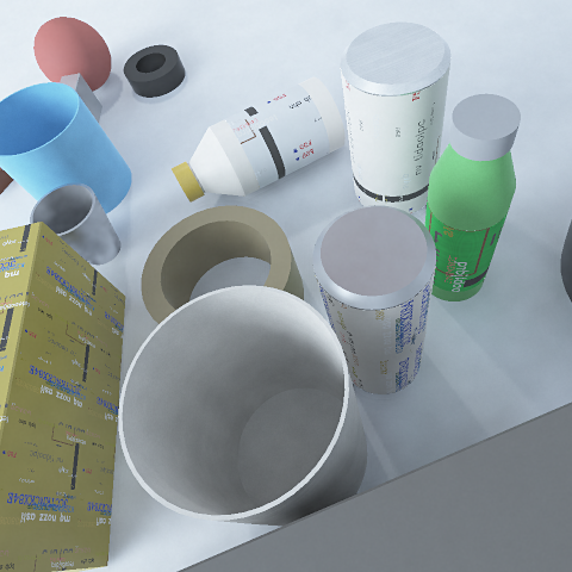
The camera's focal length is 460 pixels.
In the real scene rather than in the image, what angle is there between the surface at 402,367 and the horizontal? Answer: 90°
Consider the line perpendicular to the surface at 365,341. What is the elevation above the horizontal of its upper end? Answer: 0°
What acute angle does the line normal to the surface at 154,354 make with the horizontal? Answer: 0°
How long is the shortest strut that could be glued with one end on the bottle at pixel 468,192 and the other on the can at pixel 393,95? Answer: 4 centimetres
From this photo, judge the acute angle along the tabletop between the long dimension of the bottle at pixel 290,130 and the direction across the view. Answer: 27°
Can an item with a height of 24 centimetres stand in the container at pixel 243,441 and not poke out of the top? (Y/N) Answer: N
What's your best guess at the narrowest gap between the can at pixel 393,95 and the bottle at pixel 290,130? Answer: 2 centimetres
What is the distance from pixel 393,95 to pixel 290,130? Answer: 11 centimetres
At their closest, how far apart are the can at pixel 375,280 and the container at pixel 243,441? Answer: 1 centimetre
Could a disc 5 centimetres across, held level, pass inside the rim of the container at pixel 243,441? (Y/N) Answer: Y
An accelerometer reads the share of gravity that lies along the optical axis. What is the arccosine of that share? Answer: 31°
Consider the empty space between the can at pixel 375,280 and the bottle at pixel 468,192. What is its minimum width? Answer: 3 centimetres
